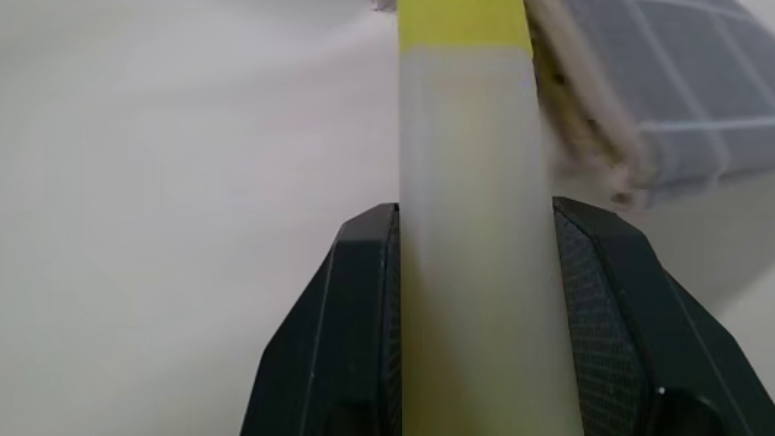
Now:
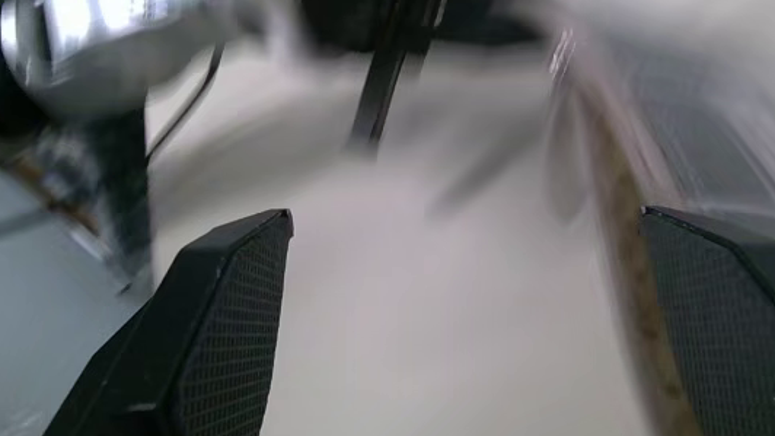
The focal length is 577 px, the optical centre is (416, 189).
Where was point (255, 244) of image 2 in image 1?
on the gripper
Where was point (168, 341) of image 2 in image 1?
on the gripper
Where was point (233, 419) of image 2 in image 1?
on the gripper
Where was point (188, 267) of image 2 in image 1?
on the gripper
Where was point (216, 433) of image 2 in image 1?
on the gripper
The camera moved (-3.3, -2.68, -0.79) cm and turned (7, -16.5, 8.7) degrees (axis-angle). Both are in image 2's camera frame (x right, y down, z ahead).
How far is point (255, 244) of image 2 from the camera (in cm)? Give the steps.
Same point in image 1: it moves with the camera, so can't triangulate
Depth ≈ 8.4 cm
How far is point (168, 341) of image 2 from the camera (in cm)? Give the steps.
Same point in image 1: it moves with the camera, so can't triangulate
Depth ≈ 6.2 cm
